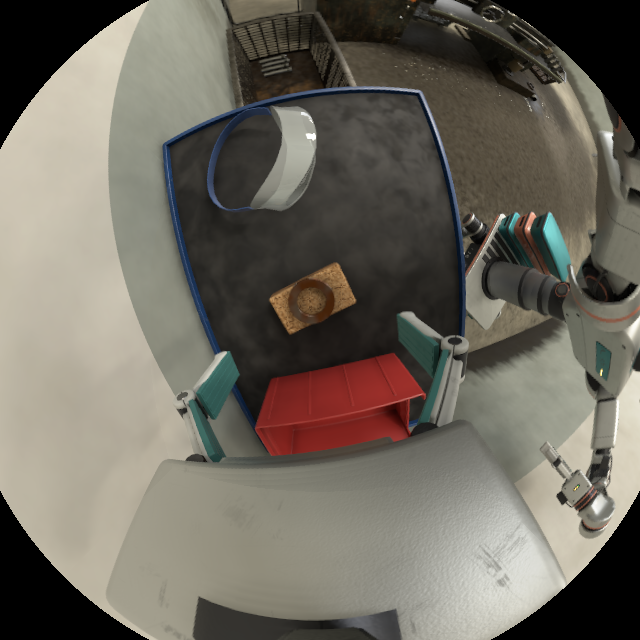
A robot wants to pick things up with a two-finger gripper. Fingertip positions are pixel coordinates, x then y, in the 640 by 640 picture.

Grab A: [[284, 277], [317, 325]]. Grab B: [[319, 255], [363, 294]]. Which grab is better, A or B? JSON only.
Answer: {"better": "A", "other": "slips"}

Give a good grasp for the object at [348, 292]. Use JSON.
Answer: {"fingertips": [[299, 270], [318, 324]]}

